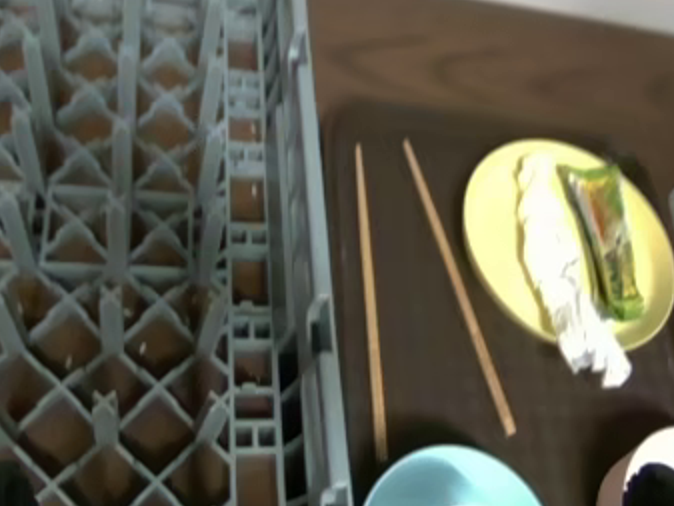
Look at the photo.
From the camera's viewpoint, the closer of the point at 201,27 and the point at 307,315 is the point at 307,315.
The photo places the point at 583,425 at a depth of 45.8 centimetres.
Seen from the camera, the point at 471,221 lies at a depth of 49.9 centimetres.
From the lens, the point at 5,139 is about 41.4 centimetres away.
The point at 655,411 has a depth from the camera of 48.1 centimetres.
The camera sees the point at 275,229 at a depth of 42.3 centimetres.
